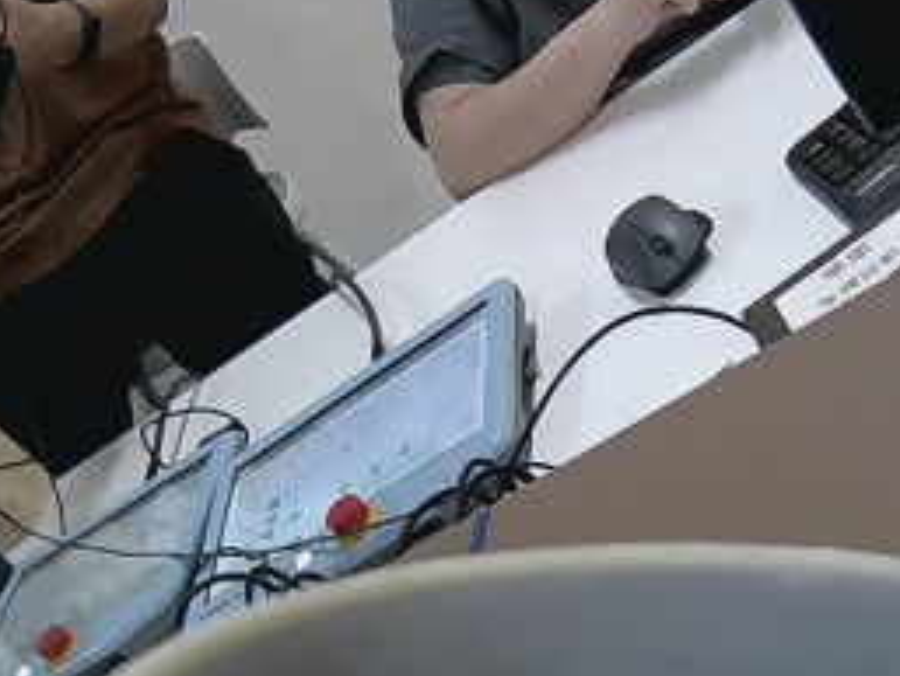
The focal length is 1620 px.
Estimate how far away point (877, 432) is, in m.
0.65
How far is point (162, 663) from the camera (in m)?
0.13
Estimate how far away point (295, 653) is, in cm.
14.2
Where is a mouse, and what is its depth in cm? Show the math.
Position in the image: (653, 246)
Endpoints: (638, 293), (674, 205)
Span in pixels = sqrt((674 - 638)**2 + (293 - 205)**2) = 95 px
True span ~ 6.3 cm
Depth = focal length * true span / span in pixels = 1620 * 6.3 / 95 = 107.4 cm
